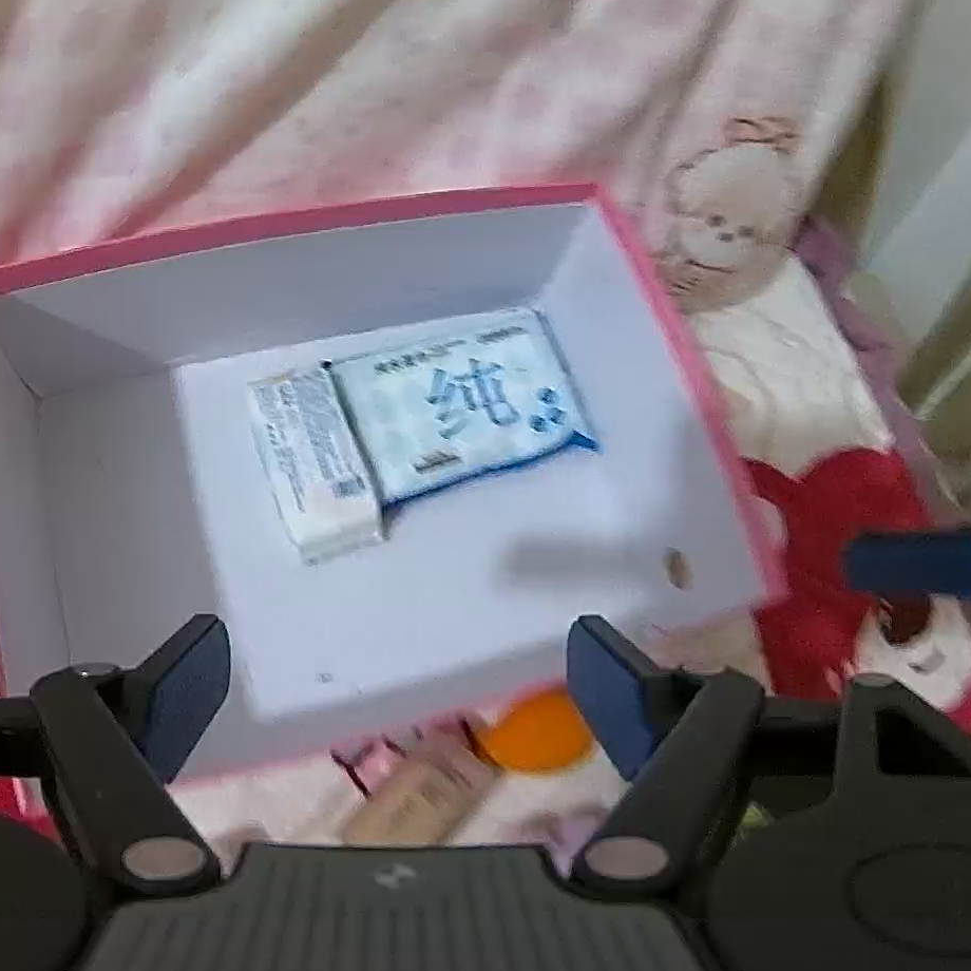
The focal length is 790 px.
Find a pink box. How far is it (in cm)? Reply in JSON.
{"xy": [120, 497], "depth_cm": 36.3}
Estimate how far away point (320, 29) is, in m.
0.283
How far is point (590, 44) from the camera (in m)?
0.314
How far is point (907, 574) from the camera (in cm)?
16.4
